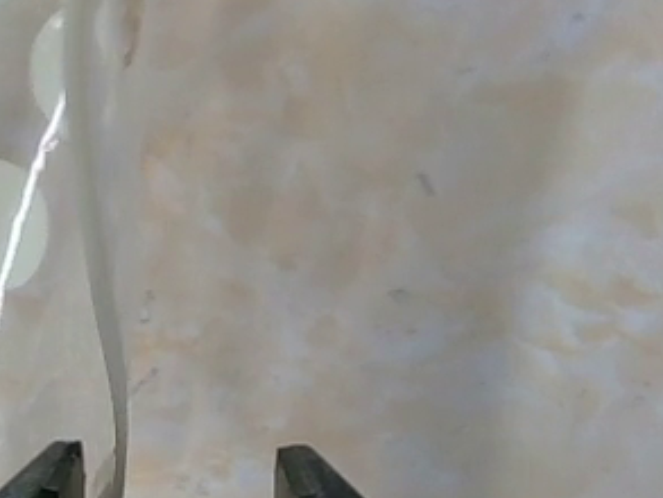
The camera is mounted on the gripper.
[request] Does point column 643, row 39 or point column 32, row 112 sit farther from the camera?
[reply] Point column 32, row 112.
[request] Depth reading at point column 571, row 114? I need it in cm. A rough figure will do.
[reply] 24 centimetres.
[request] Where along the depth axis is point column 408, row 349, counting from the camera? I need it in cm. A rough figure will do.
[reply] 24 centimetres.
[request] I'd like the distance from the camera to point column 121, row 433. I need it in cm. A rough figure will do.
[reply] 26 centimetres.
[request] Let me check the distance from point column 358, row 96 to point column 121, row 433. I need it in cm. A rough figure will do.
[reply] 12 centimetres.
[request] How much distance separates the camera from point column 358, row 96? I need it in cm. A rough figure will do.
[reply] 26 centimetres.
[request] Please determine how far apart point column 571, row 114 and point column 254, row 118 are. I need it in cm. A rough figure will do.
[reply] 9 centimetres.
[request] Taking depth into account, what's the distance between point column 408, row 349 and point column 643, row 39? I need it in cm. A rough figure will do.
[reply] 10 centimetres.
